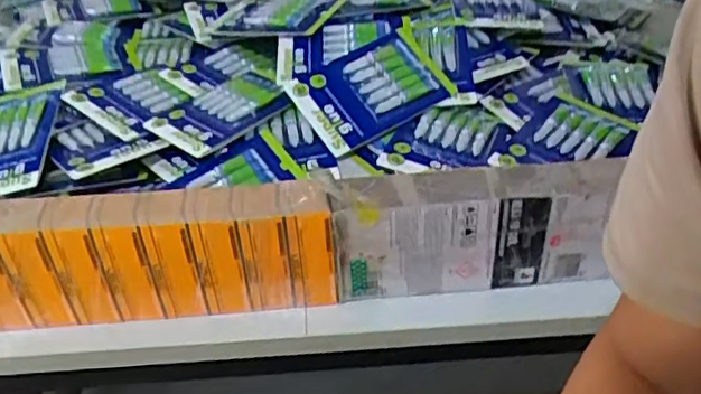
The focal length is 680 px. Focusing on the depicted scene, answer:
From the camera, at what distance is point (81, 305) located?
600 millimetres

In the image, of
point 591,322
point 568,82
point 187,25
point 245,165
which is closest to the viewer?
point 591,322

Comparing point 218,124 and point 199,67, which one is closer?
point 218,124

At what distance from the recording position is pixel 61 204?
1.824 feet

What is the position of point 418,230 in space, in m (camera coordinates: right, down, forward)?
(0.058, 0.028, 0.583)

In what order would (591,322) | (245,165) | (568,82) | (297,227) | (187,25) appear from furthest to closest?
(187,25) > (568,82) > (245,165) > (591,322) > (297,227)

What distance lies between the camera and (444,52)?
83.4 centimetres

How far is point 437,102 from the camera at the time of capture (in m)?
0.779

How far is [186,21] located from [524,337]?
2.217ft

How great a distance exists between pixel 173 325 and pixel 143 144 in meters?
0.239

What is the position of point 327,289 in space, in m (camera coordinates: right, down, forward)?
(-0.021, 0.083, 0.611)

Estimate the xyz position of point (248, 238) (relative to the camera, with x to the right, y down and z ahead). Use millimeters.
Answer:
(-86, 35, 569)

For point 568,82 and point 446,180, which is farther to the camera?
point 568,82

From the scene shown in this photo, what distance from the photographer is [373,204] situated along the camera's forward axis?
0.573 metres

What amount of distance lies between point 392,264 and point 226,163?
22.0 centimetres

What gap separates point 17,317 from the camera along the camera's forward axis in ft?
1.975

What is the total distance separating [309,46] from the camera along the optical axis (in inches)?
33.07

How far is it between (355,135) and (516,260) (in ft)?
0.769

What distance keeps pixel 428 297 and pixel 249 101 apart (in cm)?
31.6

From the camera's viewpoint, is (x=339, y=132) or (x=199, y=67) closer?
(x=339, y=132)

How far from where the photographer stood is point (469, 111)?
78.5 centimetres

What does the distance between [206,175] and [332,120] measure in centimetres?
15.1

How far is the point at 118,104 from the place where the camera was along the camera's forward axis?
803 mm
